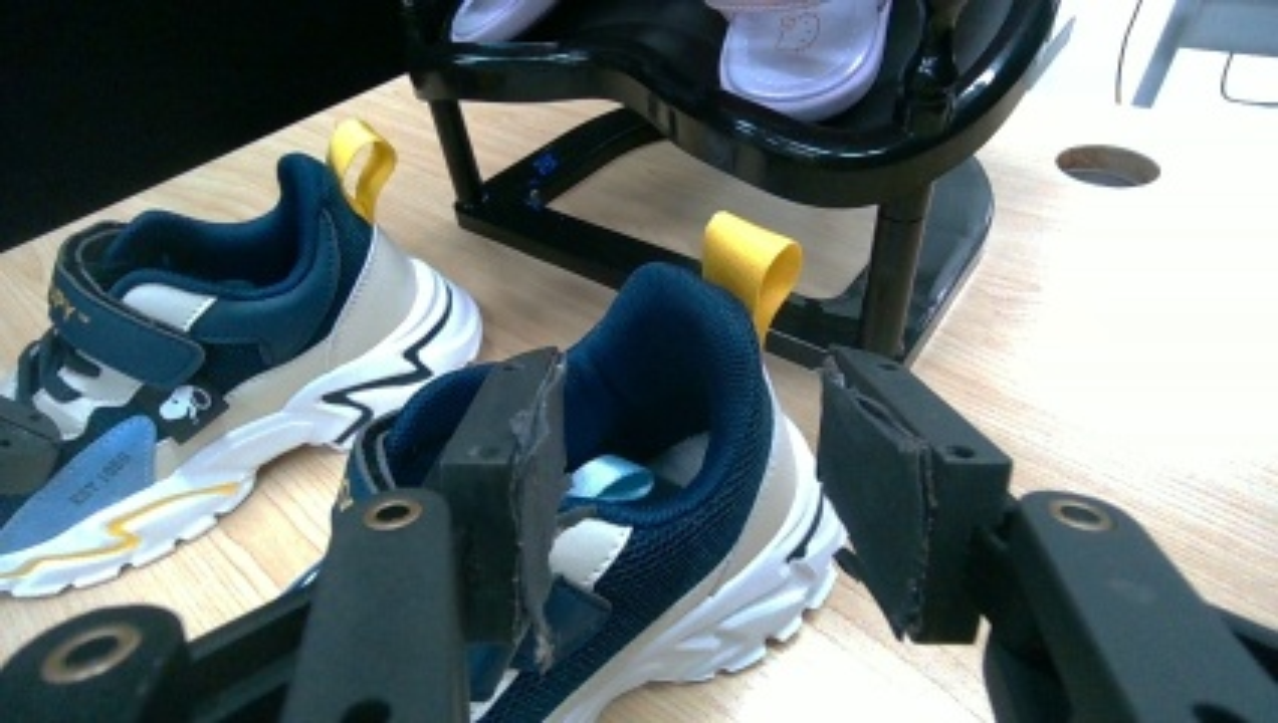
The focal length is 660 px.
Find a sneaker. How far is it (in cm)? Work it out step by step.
Location: (245, 335)
Edge pixels: (101, 223), (254, 475)
Size in the image = sqrt((254 - 101)^2 + (475 - 223)^2) = 295 px
Actual size ≈ 10.8 cm
Depth = focal length * actual size / size in the image = 660 * 10.8 / 295 = 24.2 cm
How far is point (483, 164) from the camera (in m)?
0.45
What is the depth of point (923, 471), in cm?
7.3
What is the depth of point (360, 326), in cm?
24.6
